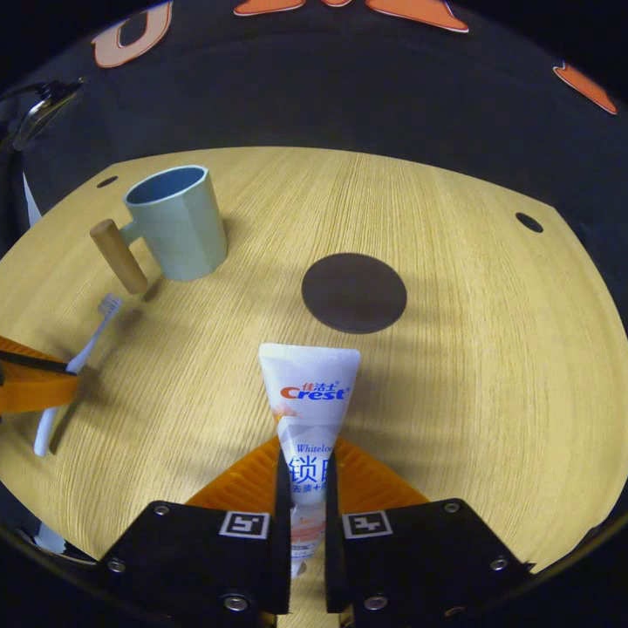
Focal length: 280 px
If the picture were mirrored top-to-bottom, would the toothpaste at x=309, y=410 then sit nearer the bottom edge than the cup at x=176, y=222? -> no
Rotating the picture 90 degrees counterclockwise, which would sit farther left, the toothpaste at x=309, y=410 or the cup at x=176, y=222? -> the cup
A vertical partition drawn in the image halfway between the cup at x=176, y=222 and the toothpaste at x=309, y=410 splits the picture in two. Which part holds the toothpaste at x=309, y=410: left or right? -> right
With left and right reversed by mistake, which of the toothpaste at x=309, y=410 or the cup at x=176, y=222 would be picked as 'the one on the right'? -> the cup
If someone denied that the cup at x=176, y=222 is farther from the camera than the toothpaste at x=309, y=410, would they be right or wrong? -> wrong
